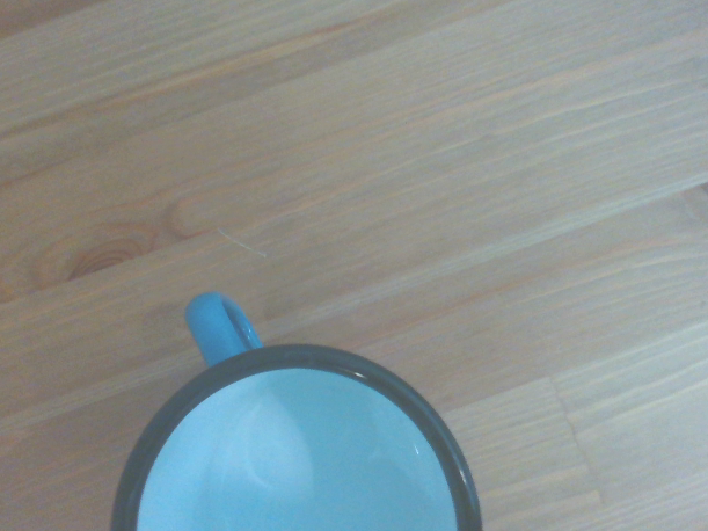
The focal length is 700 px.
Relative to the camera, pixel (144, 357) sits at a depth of 26.3 centimeters.
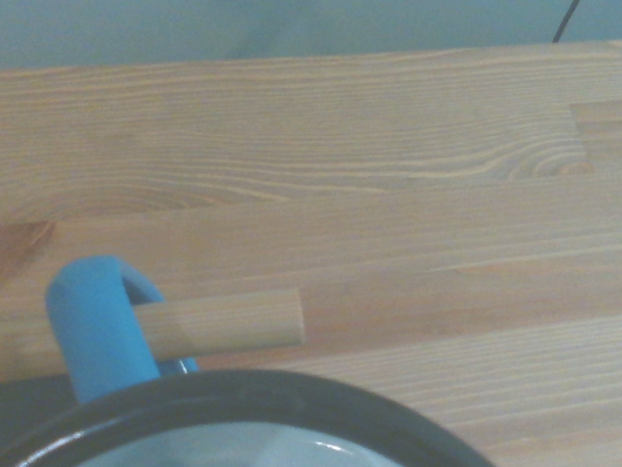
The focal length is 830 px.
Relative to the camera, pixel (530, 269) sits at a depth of 42.5 centimeters.
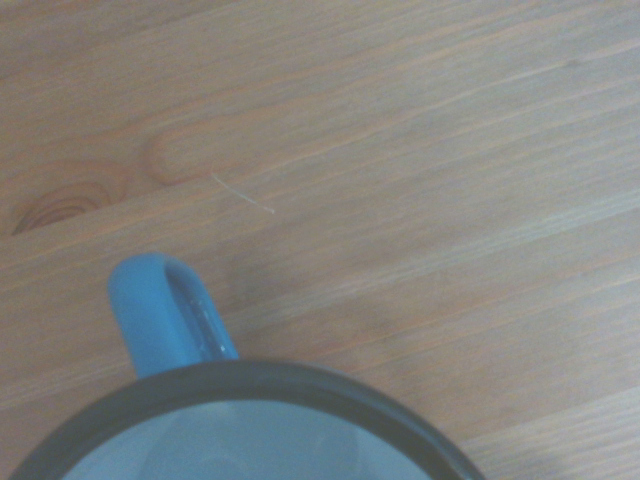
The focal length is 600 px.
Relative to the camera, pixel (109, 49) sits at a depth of 18.3 centimeters.
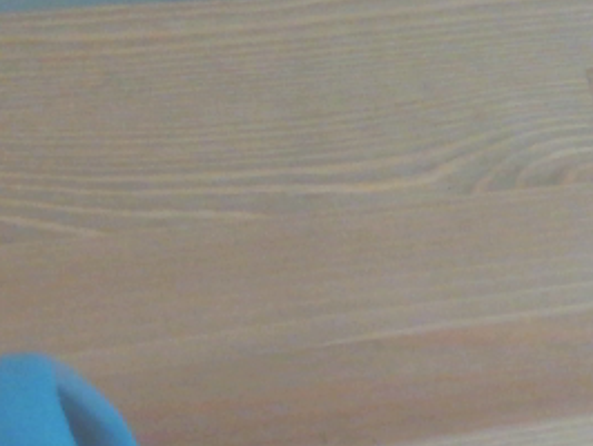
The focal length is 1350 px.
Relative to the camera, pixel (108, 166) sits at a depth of 43.9 centimeters.
